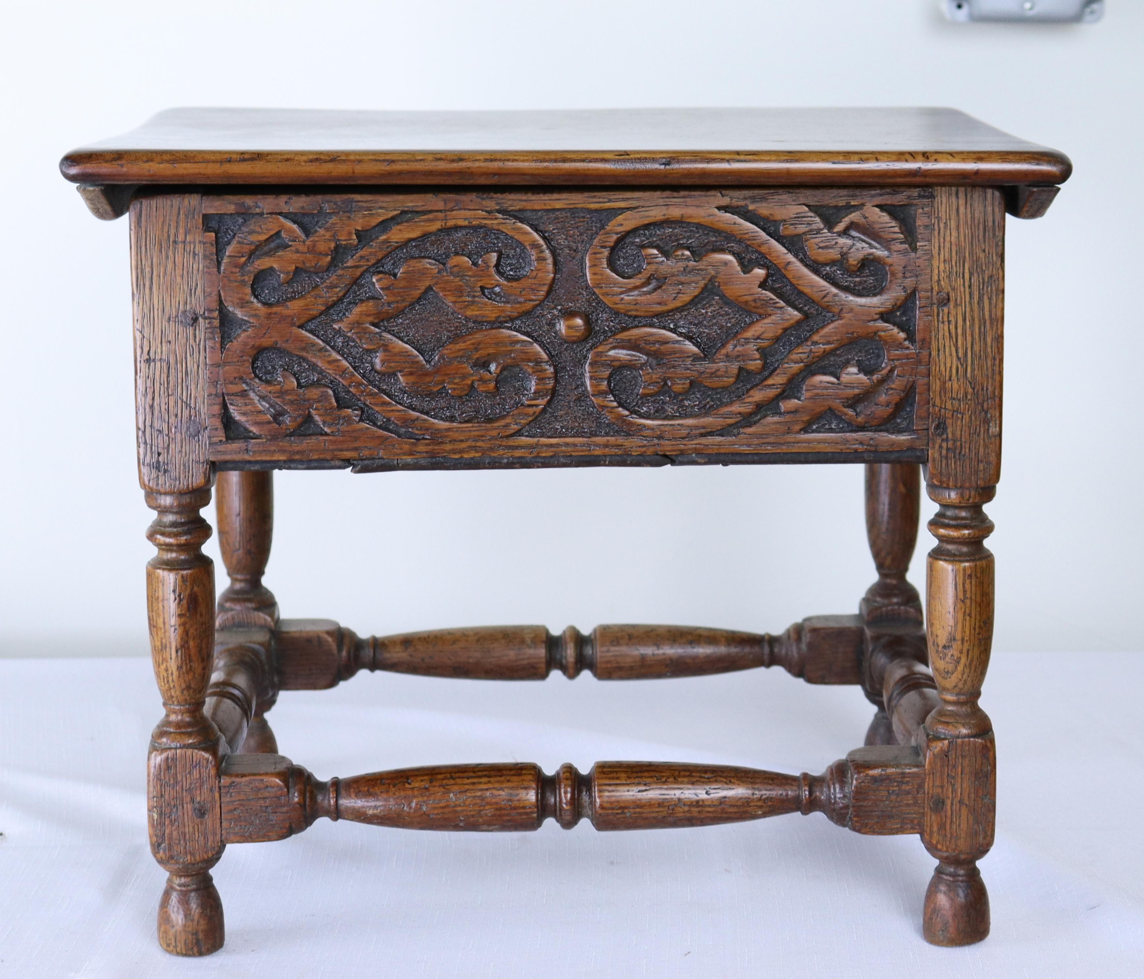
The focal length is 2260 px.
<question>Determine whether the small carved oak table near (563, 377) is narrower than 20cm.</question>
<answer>no</answer>
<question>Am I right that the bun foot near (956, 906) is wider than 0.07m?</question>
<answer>no</answer>
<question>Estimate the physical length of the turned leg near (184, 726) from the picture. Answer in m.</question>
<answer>0.225m</answer>
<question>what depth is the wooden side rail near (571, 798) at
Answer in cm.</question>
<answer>113.1cm</answer>
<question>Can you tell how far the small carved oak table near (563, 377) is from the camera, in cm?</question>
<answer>107.4cm</answer>
